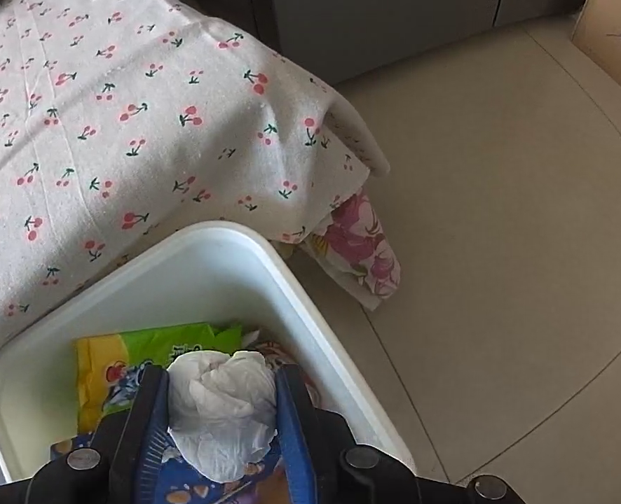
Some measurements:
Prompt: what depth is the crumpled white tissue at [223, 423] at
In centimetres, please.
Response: 10.9 centimetres.

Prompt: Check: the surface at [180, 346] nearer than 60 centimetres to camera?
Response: Yes.

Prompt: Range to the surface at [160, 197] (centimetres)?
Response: 23.0 centimetres.

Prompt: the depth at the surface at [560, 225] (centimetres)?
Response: 54.5 centimetres.

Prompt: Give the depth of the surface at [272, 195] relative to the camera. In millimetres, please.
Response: 276 millimetres.

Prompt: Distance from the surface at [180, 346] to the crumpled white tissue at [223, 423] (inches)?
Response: 9.8 inches.

